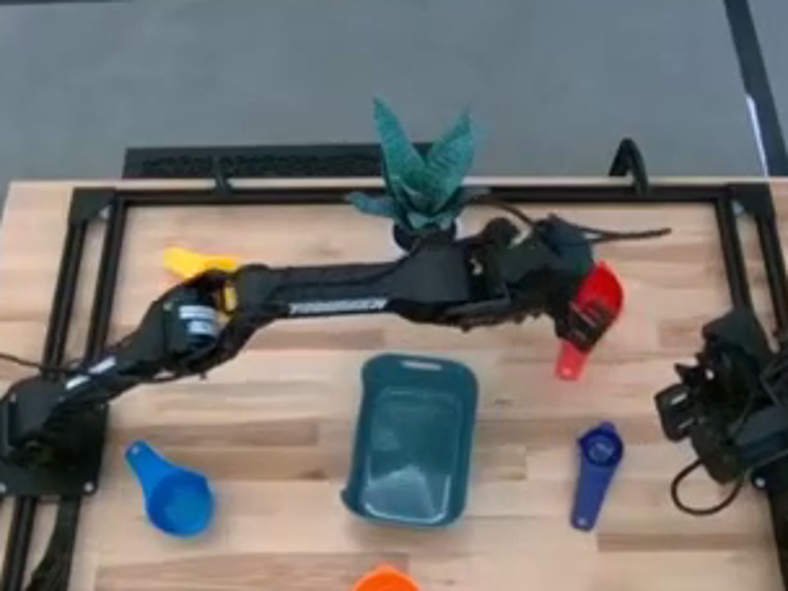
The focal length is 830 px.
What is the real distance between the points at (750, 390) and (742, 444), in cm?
10.1
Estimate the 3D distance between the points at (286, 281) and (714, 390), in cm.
45.0
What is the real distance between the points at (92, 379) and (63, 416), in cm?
7.2
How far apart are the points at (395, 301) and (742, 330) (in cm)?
34.3
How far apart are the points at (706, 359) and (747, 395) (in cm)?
5.3
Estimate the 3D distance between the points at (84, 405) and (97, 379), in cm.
4.7
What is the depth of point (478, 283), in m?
0.85
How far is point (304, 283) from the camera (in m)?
0.77
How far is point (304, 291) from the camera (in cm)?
76.5
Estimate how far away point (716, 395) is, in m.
0.85
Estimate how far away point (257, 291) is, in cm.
75.3
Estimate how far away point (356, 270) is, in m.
0.79
